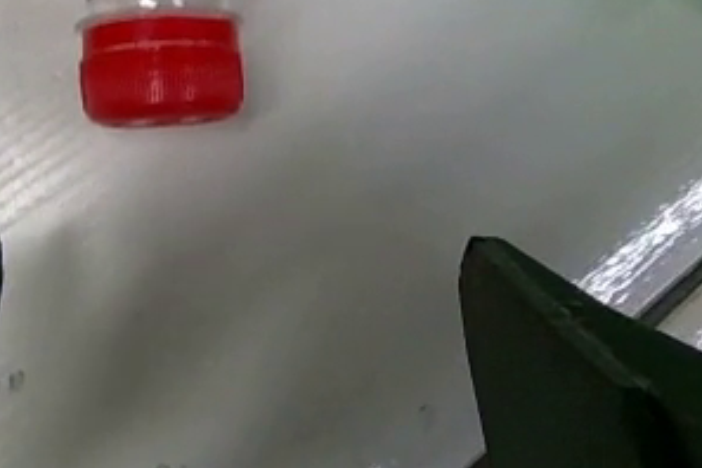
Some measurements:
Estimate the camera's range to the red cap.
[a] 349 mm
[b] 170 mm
b
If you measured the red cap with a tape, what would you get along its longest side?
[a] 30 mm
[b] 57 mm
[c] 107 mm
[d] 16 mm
a
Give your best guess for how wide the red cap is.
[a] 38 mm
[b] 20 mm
b
